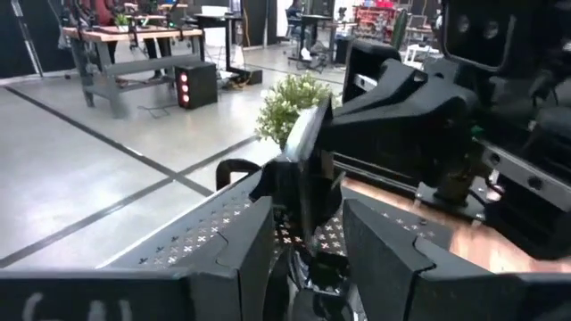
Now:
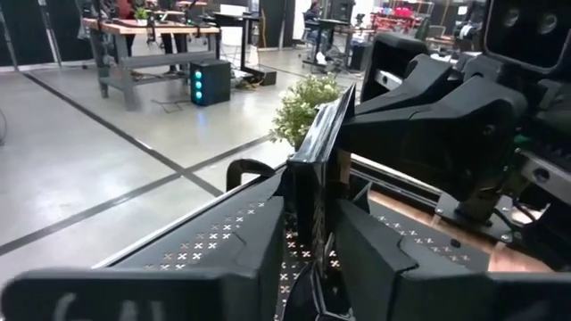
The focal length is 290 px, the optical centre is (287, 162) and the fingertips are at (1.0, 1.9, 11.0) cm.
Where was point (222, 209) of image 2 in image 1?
[211, 207]
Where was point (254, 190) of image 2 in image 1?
[240, 188]
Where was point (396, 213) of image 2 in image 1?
[380, 202]
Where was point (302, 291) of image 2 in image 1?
[284, 268]
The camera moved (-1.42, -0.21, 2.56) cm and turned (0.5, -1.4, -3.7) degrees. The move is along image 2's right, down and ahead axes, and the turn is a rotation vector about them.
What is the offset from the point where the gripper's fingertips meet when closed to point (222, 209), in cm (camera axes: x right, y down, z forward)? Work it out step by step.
In image 1: (211, 207)
Lens distortion: small
Corrected for the turn = (211, 207) rotated by (-0.5, 1.4, 3.7) degrees = (216, 205)
Shift in x = 216 - 222 = -6 px, too small to triangulate
Depth ≈ 28.8 cm
Right of the camera = (x - centre x) · depth / focal length = (222 - 287) · 28.8 / 290 = -6.5 cm
Down from the camera = (y - centre y) · depth / focal length = (209 - 162) · 28.8 / 290 = 4.7 cm
From the fingertips = (right, down, depth) - fingertips = (-6.5, 4.7, 28.8) - (1.0, 1.9, 11.0) = (-7.5, 2.8, 17.8) cm
Is that point where the fingertips would close? no
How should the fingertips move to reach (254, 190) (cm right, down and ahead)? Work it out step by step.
In image 1: (240, 188)
Lens distortion: small
Corrected for the turn = (240, 188) rotated by (-0.5, 1.4, 3.7) degrees = (246, 188)
Shift in x = 246 - 254 = -8 px, too small to triangulate
Depth ≈ 32.4 cm
Right of the camera = (x - centre x) · depth / focal length = (254 - 287) · 32.4 / 290 = -3.7 cm
Down from the camera = (y - centre y) · depth / focal length = (190 - 162) · 32.4 / 290 = 3.1 cm
From the fingertips = (right, down, depth) - fingertips = (-3.7, 3.1, 32.4) - (1.0, 1.9, 11.0) = (-4.7, 1.2, 21.4) cm
Is that point where the fingertips would close? no
